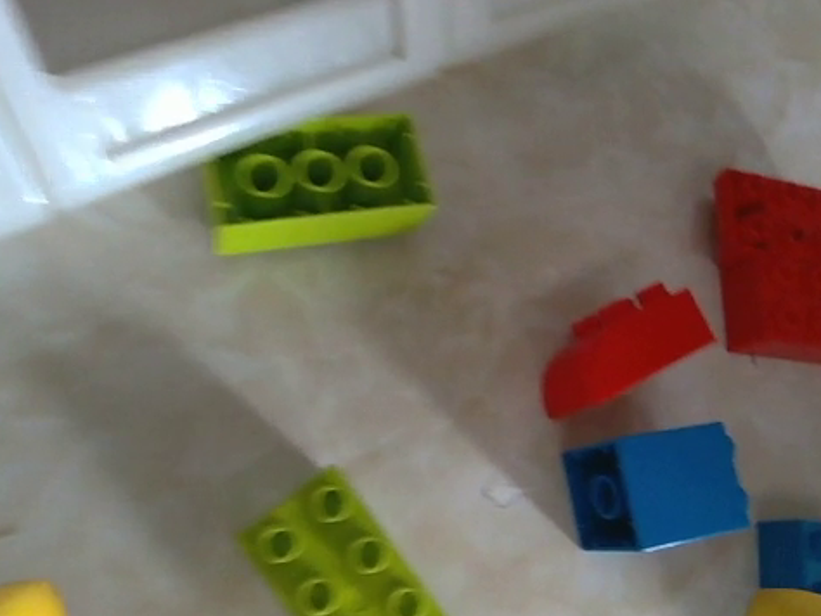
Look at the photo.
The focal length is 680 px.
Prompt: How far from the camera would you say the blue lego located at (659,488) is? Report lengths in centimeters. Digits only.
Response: 19.0

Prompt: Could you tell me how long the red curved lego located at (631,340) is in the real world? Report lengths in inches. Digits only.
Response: 2.1

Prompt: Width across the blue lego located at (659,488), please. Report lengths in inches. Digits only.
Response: 1.2

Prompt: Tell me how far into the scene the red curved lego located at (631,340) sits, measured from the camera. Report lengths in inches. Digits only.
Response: 7.8

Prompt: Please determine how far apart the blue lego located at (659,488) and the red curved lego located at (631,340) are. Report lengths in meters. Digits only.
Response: 0.043

